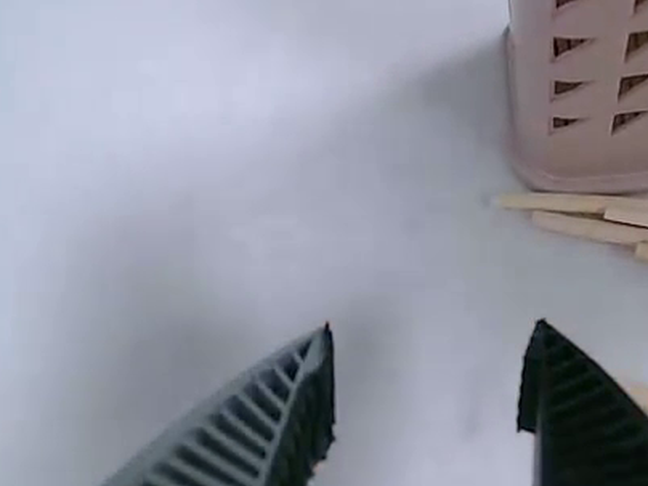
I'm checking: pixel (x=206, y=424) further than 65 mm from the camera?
yes
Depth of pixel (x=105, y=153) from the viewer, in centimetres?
That's 25.3 cm.
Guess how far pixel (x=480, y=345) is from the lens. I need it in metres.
It's 0.191 m away.
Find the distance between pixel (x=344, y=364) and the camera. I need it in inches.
7.9 in or so.
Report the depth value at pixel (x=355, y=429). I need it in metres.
Pixel (x=355, y=429) sits about 0.191 m away.
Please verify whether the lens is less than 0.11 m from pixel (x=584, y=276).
no
